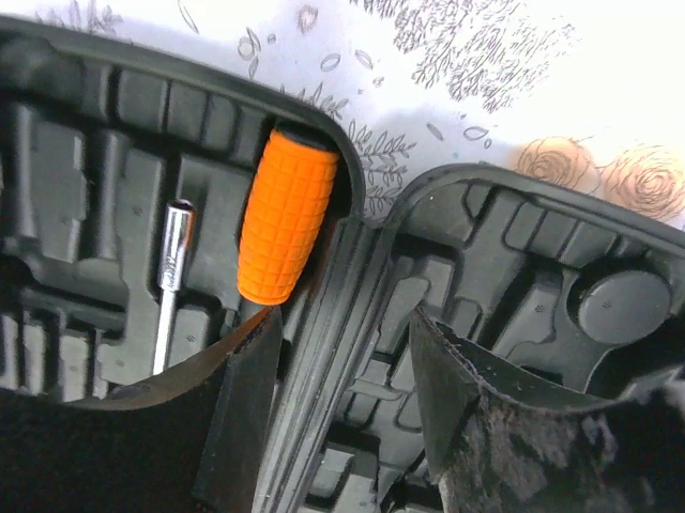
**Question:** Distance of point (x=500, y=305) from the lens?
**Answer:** 0.174 metres

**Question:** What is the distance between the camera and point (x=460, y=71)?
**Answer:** 0.149 metres

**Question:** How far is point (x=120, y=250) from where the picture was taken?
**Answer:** 0.155 metres

